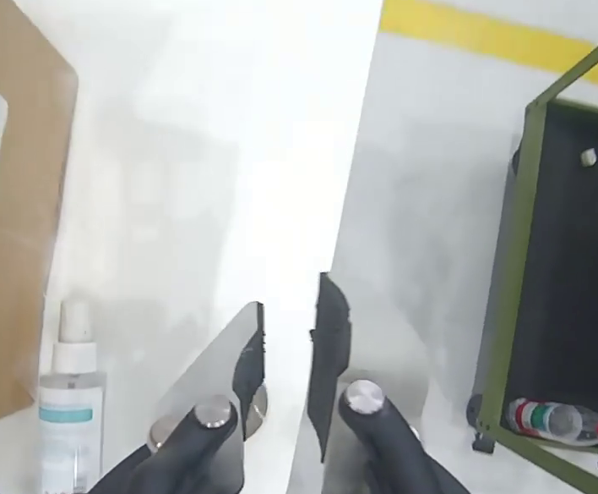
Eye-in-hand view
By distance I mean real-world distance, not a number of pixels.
What's the spatial distance between pixel (282, 408) and pixel (548, 63)?
About 38.8in, straight-line.
Tell me if pixel (480, 135) is farther away than pixel (95, 289).
Yep.
Tell me how far into the scene pixel (282, 408) sits, measured from the camera.
It's about 8.9in away.
distance from camera to pixel (548, 63)?
I'd estimate 35.4in.
